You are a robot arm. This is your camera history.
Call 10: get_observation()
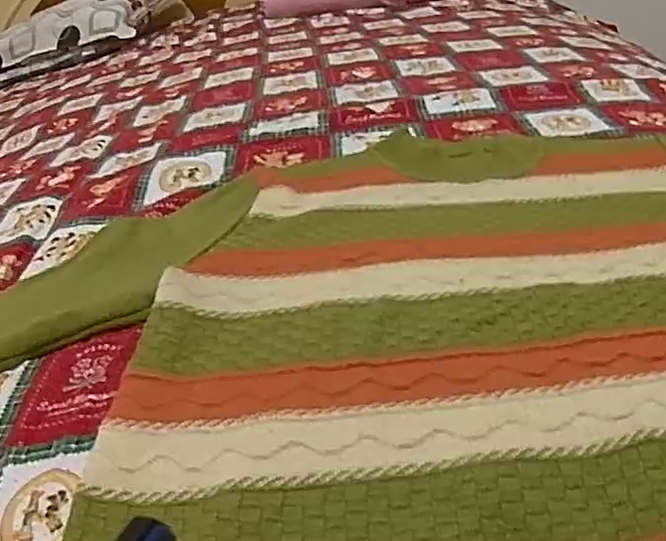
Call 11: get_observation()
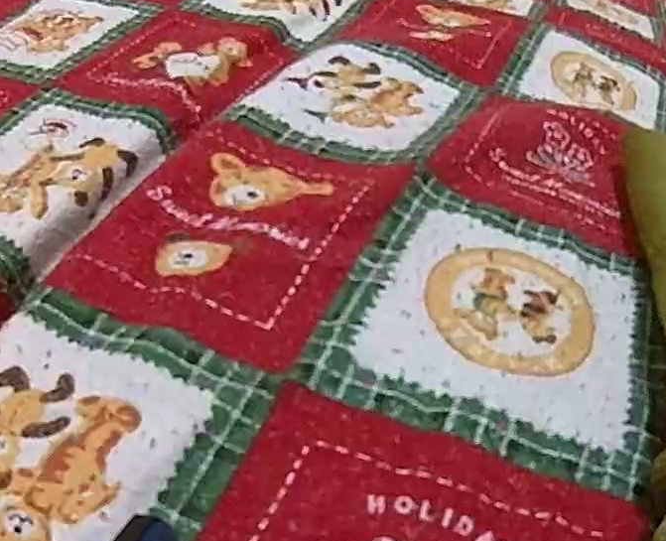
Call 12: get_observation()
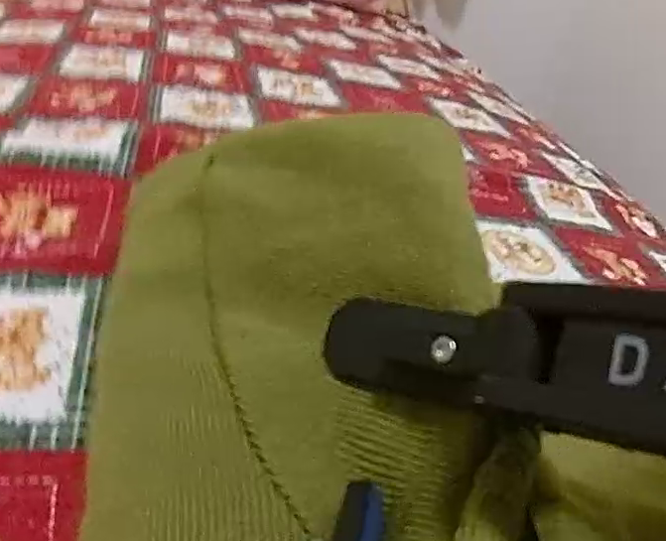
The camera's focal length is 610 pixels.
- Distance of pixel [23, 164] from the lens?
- 311 millimetres.
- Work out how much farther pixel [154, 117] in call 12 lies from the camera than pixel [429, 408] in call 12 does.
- 308 millimetres.
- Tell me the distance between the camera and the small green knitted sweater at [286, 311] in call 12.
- 133 millimetres.
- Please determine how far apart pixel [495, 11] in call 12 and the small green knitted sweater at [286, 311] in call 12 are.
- 1875 millimetres.
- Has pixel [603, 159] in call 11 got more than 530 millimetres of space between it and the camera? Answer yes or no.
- No.
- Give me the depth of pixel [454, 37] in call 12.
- 1765 millimetres.
